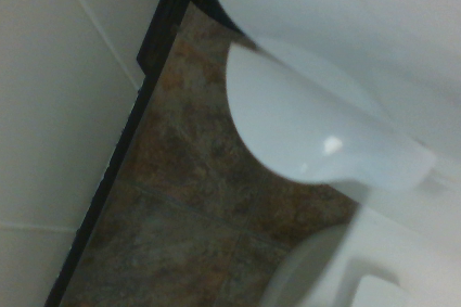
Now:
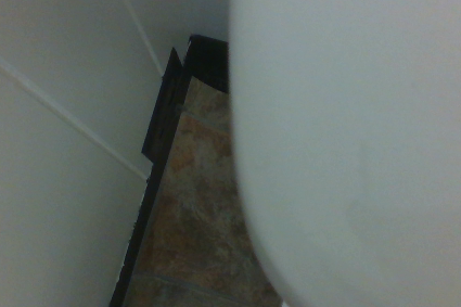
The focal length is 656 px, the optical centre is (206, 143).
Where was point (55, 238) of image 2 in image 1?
[51, 106]
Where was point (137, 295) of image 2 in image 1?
[117, 201]
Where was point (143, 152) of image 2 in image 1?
[138, 60]
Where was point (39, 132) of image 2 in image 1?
out of view
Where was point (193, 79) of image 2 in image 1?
[191, 4]
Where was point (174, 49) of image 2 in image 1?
out of view
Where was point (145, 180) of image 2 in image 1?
[137, 90]
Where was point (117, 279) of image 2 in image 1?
[101, 178]
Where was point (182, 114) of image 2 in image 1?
[177, 37]
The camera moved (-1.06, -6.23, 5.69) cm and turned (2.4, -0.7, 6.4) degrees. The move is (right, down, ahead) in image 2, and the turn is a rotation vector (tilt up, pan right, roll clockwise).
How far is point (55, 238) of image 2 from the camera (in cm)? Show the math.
In image 1: (51, 106)
Lens distortion: small
Corrected for the turn = (51, 106) rotated by (-2.4, 0.7, -6.4) degrees = (58, 151)
Parallax in y = 151 - 238 = -87 px
Pixels from centre = 151 - 143 = 8 px
Depth = (focal length × move down - pixels from centre × move ahead) / parallax = (656 × (-6.23) - 8 × 5.69) / (-87) = (-4086.88 - 45.52) / (-87) = -4132.4 / (-87) = 47.5 cm
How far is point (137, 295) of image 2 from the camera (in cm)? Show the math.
In image 1: (117, 201)
Lens distortion: small
Corrected for the turn = (117, 201) rotated by (-2.4, 0.7, -6.4) degrees = (133, 238)
Parallax in y = 238 - 295 = -57 px
Pixels from centre = 238 - 143 = 95 px
Depth = (focal length × move down - pixels from centre × move ahead) / parallax = (656 × (-6.23) - 95 × 5.69) / (-57) = (-4086.88 - 540.55) / (-57) = -4627.43 / (-57) = 81.2 cm
